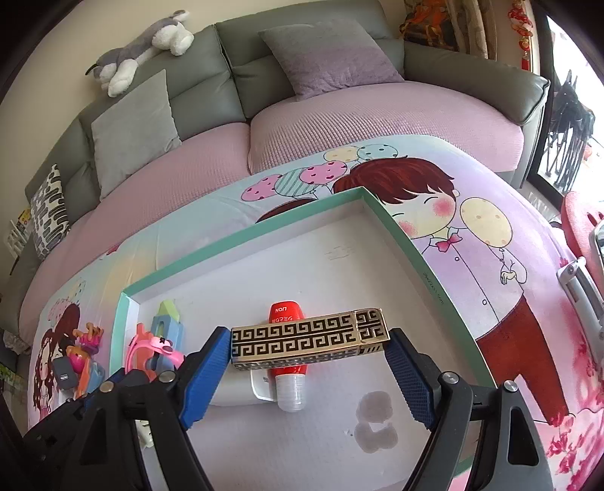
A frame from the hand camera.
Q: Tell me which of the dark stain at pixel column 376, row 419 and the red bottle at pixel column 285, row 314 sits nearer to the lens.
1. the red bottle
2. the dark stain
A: 2.
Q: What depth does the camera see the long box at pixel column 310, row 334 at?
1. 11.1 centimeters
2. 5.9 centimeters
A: 1.
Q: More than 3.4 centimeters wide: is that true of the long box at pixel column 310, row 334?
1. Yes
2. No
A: 2.
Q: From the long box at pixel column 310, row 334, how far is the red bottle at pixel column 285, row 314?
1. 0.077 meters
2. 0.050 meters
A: 2.
